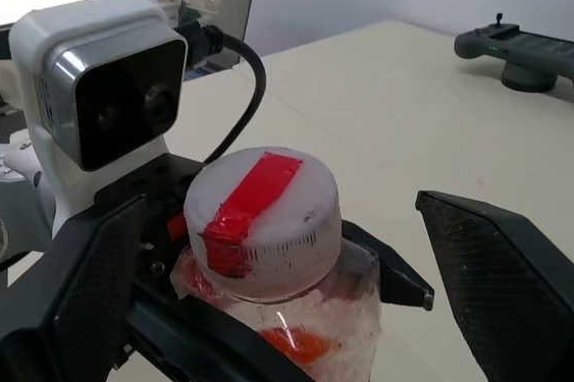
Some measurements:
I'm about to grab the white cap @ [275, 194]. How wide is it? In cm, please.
About 3.8 cm.
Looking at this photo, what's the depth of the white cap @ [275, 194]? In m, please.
Roughly 0.099 m.
